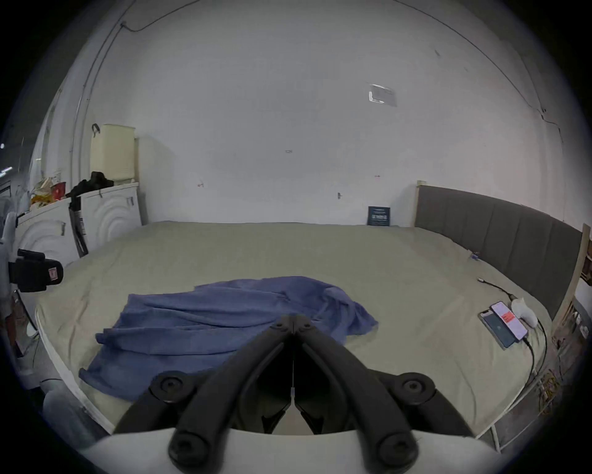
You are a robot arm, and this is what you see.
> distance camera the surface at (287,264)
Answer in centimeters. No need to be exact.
Roughly 56 centimeters
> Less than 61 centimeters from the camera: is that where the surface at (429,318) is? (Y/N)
Y
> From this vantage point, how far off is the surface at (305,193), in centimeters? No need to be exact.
Roughly 113 centimeters
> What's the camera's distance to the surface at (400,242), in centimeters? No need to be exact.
Roughly 75 centimeters
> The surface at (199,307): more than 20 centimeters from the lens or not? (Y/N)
Y
